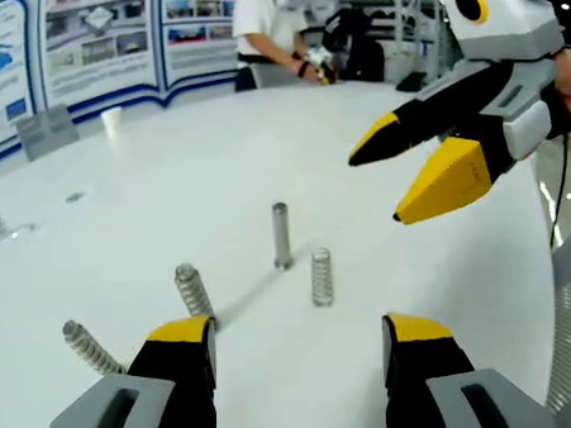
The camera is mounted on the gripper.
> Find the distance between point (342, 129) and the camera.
22.0 inches
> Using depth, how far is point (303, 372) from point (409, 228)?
7.1 inches
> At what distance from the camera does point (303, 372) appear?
5.7 inches
